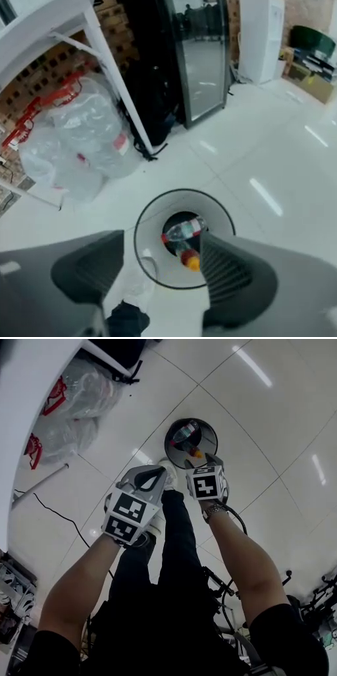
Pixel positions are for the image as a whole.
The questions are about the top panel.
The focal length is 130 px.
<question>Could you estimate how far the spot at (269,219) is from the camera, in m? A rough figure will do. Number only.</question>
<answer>0.46</answer>
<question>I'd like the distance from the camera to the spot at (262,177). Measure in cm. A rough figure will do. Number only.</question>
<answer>56</answer>
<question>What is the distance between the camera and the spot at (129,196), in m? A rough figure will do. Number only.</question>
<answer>0.64</answer>
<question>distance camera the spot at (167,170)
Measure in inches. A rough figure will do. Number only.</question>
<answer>27</answer>
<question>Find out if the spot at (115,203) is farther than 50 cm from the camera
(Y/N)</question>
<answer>Y.</answer>
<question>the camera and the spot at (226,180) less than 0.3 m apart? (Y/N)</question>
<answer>N.</answer>
